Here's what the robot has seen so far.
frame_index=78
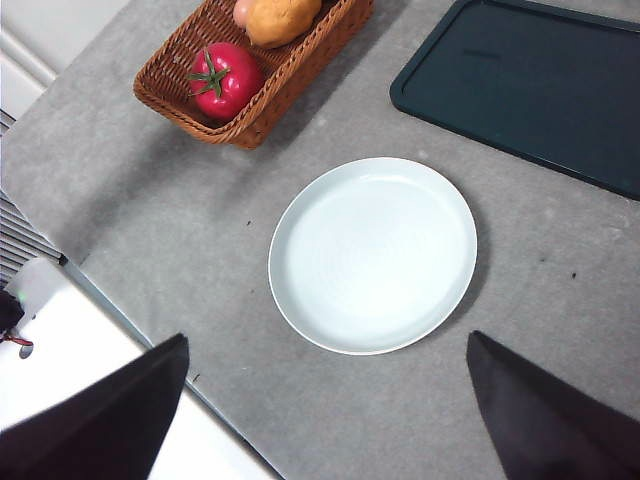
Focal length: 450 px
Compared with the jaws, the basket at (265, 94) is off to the left.
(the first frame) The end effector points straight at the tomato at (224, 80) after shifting 11.2 cm to the left and 5.5 cm up.
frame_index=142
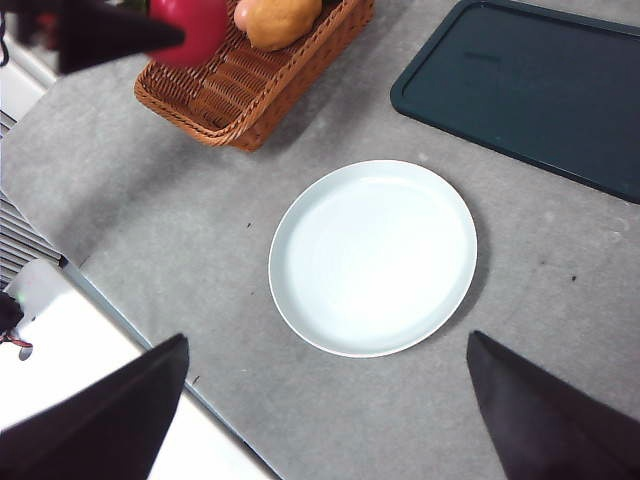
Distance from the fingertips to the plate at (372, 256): 28.2 cm.
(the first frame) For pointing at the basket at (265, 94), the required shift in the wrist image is up.
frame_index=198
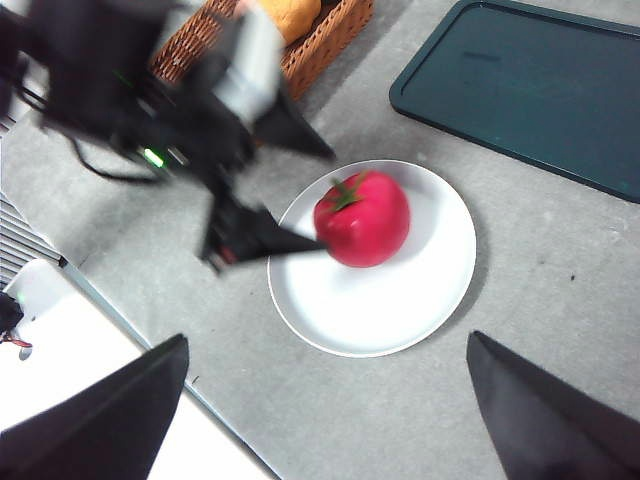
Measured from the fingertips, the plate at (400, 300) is 26.1 cm away.
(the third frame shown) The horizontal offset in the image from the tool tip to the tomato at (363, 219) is 2.6 cm to the right.
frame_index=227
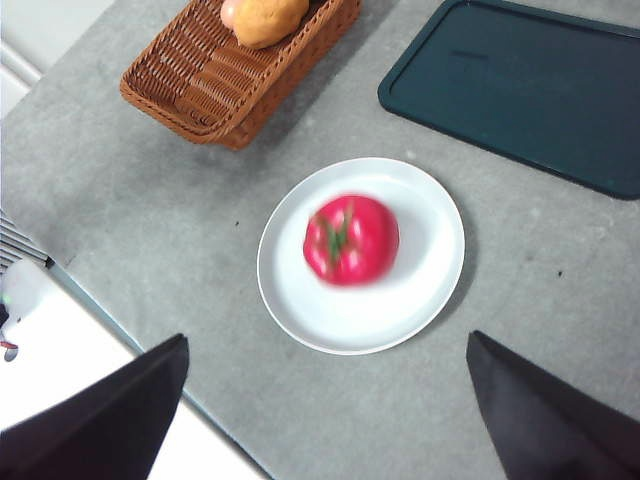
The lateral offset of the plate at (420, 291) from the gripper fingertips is 7.6 cm to the right.
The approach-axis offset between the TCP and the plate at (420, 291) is 22.7 cm.
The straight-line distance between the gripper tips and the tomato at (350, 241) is 22.5 cm.
